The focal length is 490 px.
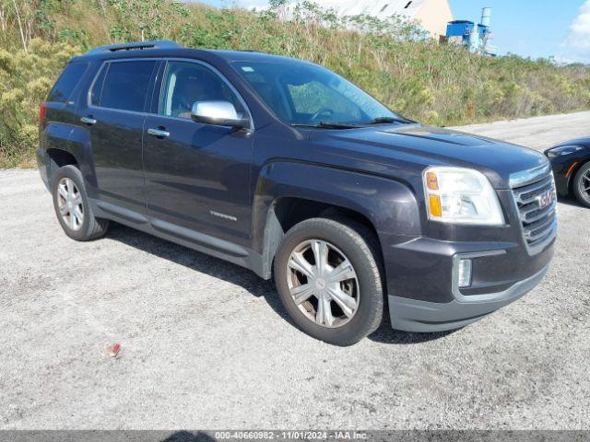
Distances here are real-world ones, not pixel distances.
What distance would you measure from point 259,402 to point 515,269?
165 centimetres

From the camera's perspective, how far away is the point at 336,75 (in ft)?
15.1

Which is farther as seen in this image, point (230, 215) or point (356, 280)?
point (230, 215)

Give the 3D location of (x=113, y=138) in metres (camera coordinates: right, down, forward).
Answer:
(-1.63, -0.74, 4.44)

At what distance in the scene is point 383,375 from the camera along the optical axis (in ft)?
9.57

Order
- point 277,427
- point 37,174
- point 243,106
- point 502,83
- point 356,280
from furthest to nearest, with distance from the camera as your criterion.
point 502,83
point 37,174
point 243,106
point 356,280
point 277,427

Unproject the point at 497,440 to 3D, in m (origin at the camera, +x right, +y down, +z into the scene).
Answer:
(0.98, 1.07, 2.40)

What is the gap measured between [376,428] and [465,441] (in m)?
0.42

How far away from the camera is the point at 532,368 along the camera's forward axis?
9.84 ft

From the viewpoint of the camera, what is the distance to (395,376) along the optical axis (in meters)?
2.91

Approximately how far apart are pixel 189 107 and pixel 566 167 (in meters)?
5.66

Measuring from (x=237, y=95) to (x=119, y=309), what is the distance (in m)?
1.82

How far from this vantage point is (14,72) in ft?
33.9

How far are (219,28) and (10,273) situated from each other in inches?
647

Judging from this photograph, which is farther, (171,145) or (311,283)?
(171,145)

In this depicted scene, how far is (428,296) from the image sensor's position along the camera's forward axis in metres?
2.78

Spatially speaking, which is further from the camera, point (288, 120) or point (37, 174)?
point (37, 174)

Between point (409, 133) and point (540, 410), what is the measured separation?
1.93 m

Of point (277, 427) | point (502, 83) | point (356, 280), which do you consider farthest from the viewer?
point (502, 83)

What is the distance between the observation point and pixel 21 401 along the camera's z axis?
2641 mm

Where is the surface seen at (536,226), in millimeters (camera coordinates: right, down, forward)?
(1507, 32, 3080)

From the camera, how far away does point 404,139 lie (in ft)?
10.7

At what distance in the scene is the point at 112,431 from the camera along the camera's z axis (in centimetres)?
242
